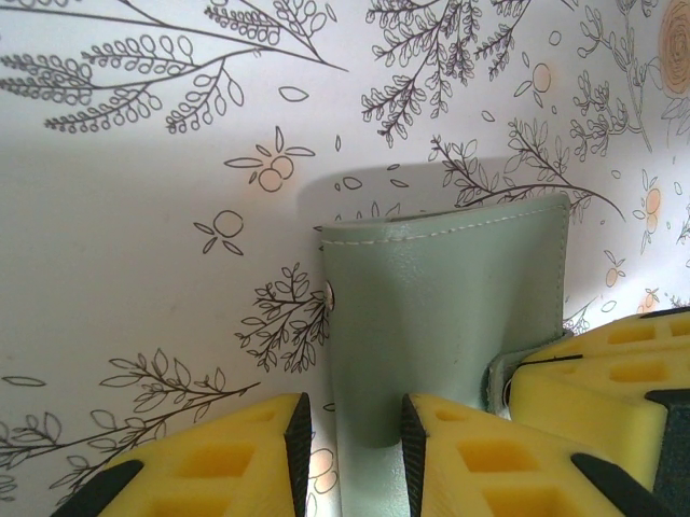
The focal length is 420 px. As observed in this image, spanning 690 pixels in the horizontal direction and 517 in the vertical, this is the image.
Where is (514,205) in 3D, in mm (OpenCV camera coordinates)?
(42, -14, 105)

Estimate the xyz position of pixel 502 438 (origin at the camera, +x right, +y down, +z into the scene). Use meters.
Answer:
(0.025, 0.030, 0.069)

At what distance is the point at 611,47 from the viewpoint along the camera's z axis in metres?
0.149

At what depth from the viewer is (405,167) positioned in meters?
0.107

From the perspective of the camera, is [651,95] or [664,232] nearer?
[651,95]

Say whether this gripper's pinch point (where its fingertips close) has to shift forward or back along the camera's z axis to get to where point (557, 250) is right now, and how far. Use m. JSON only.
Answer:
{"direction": "forward", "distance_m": 0.024}

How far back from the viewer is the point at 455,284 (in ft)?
0.315

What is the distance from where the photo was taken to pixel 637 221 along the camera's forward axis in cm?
17.7

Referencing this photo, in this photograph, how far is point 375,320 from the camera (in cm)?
8.9

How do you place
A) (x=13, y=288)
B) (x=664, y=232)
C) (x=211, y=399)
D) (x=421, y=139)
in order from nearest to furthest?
(x=13, y=288) < (x=211, y=399) < (x=421, y=139) < (x=664, y=232)

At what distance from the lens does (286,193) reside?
91mm

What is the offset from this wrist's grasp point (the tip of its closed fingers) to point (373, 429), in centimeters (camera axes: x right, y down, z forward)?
(0.4, 0.4, 0.1)

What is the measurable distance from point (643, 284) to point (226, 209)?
189 millimetres

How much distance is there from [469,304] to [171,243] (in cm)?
6.7

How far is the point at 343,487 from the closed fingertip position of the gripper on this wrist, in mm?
27

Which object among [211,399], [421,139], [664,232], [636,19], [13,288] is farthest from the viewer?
[664,232]

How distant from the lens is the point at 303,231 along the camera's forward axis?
0.094m

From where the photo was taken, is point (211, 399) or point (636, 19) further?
point (636, 19)

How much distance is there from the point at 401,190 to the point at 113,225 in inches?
2.58

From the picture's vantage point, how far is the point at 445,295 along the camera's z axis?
9.5 centimetres

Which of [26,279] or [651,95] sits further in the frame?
[651,95]

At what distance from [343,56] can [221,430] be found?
8.1cm

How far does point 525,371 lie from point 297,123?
8.0 centimetres

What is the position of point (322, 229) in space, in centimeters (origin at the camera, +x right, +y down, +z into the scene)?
(-0.6, -0.6, 9.1)

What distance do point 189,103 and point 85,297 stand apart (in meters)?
0.040

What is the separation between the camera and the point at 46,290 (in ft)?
0.231

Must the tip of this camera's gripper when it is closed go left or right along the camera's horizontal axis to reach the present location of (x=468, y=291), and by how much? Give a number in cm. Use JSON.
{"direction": "right", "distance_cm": 2.6}
